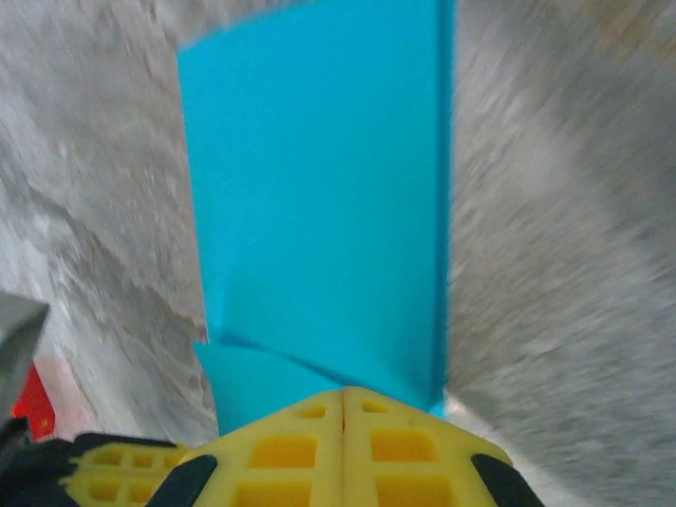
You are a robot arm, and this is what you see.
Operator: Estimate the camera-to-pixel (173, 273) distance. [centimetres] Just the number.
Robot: 17.6
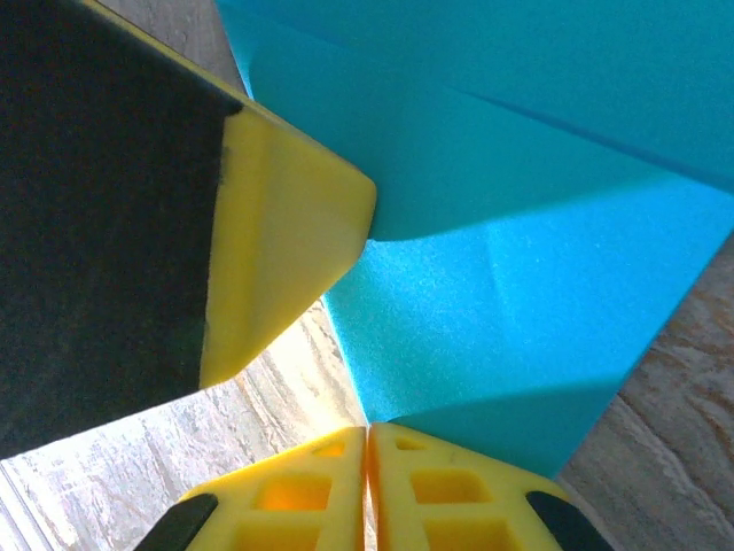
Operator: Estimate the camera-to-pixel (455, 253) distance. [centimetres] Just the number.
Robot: 7.5
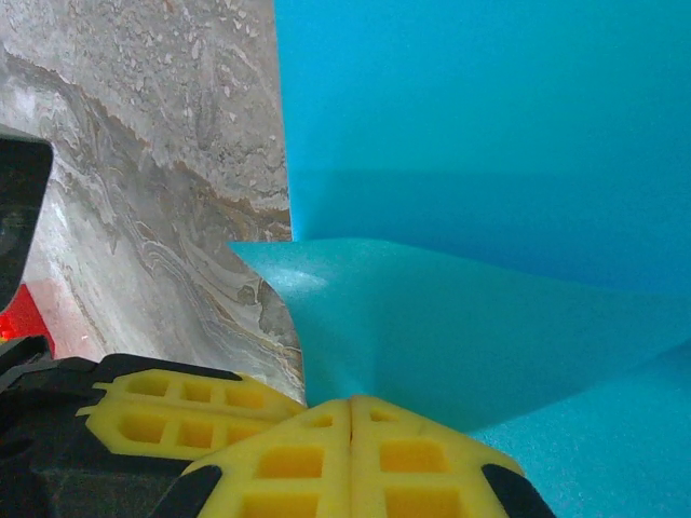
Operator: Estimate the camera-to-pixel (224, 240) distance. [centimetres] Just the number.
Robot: 13.4
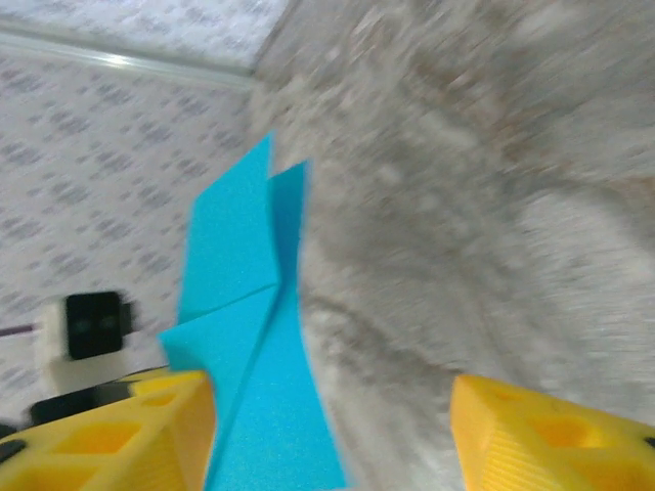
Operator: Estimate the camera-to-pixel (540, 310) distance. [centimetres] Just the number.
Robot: 21.5
